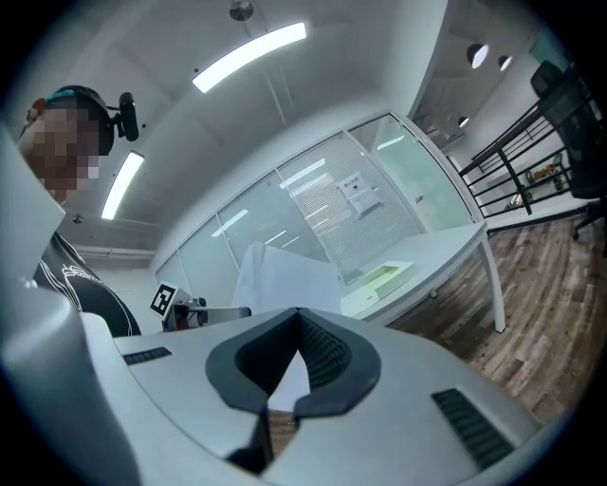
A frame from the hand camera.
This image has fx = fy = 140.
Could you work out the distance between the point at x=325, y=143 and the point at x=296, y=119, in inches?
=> ~29 inches
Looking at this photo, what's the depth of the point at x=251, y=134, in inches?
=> ~82 inches
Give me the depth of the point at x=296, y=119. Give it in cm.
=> ~192 centimetres
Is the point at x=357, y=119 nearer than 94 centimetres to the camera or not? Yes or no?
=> No
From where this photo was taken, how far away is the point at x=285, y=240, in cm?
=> ~176 centimetres
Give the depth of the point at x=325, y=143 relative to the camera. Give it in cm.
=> ~179 centimetres
